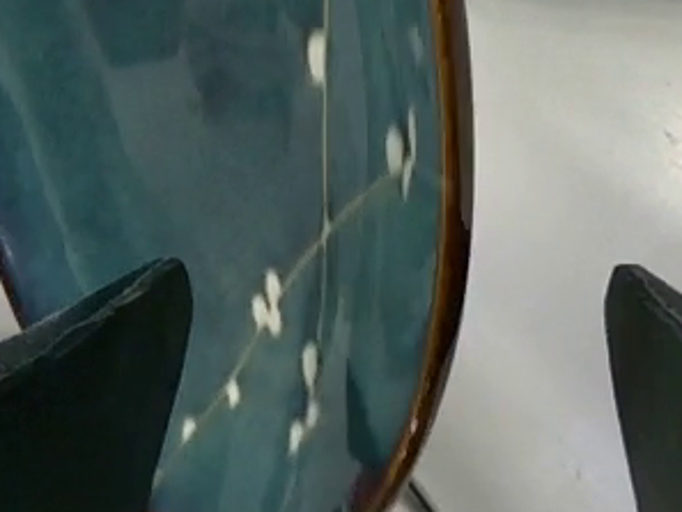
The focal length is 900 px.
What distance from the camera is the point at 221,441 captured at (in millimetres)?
190

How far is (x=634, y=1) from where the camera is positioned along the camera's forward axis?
1.579ft

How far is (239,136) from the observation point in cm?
17.8

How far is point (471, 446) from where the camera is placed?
1.646 feet

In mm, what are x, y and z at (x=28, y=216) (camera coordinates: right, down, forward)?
(-84, -11, 252)

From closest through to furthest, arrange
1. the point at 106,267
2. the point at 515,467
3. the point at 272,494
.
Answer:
the point at 272,494 → the point at 106,267 → the point at 515,467

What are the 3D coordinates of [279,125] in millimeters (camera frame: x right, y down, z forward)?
(-11, -24, 165)

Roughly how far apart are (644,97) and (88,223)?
332 millimetres

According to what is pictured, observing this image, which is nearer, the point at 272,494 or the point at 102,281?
the point at 272,494

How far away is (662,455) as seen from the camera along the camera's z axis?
11.4cm

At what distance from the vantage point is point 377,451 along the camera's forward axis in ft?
0.48

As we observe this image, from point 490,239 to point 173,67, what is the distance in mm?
352

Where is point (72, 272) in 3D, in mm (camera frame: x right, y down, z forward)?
(-69, 4, 243)

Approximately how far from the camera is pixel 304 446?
0.545 feet

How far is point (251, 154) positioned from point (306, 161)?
2.1cm

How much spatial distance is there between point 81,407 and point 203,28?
0.09 metres

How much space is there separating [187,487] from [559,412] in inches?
12.08

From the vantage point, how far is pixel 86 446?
11.4 cm

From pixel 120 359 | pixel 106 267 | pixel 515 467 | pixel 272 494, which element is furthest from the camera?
pixel 515 467

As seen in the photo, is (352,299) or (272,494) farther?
(272,494)

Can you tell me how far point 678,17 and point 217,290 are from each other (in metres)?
0.36

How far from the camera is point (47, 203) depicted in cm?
24.5

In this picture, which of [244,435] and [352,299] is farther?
[244,435]
